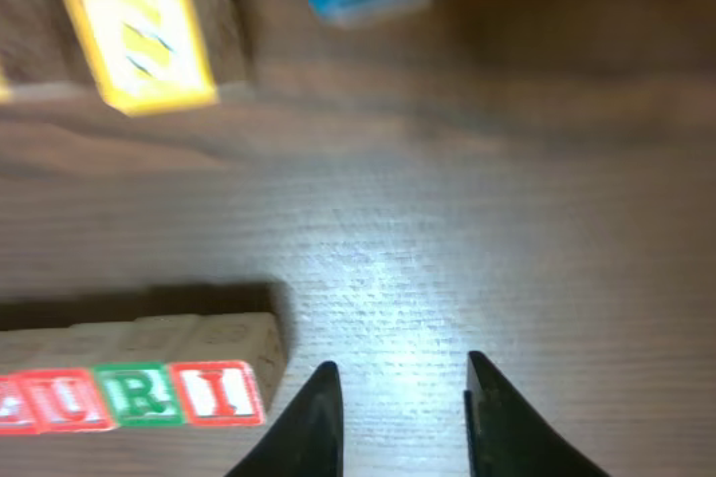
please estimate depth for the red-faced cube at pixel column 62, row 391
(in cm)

16.0 centimetres

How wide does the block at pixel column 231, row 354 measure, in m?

0.042 metres

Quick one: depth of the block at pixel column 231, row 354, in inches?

6.0 inches

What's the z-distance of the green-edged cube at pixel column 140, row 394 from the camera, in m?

0.158 metres

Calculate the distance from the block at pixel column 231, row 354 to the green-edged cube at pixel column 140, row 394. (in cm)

3.9 centimetres

